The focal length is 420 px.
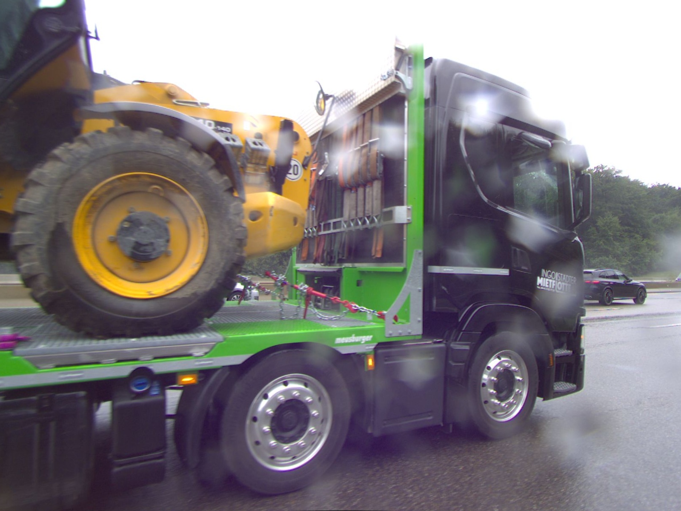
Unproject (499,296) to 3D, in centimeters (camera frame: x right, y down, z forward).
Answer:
(128, 32, 335)

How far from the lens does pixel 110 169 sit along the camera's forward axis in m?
2.34

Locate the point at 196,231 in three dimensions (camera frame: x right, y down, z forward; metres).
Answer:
(-0.88, -0.14, 2.57)

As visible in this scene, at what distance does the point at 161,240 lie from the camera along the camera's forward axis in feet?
8.13

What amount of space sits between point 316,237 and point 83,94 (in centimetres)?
210

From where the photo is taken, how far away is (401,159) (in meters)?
3.08

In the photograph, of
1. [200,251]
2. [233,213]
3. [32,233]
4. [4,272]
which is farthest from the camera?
[233,213]

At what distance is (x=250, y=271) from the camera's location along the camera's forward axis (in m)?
3.13

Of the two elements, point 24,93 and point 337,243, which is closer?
point 24,93

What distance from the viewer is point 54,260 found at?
2.32m

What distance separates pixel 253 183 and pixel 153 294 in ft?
4.53

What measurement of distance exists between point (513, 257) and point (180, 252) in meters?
2.74

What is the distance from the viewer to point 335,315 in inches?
143

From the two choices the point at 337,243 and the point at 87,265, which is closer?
the point at 87,265

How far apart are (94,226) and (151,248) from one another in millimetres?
310

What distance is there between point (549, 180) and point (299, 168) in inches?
92.0

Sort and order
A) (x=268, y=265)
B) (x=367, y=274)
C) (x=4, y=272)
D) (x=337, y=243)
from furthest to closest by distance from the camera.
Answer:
1. (x=268, y=265)
2. (x=337, y=243)
3. (x=367, y=274)
4. (x=4, y=272)

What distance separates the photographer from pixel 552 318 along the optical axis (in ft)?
13.2

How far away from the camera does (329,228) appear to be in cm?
374

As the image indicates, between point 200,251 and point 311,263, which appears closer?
point 200,251

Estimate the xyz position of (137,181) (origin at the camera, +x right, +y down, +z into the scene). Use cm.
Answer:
(-116, -40, 240)

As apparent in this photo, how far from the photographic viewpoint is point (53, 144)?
7.14 feet

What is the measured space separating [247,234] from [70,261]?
1158 millimetres
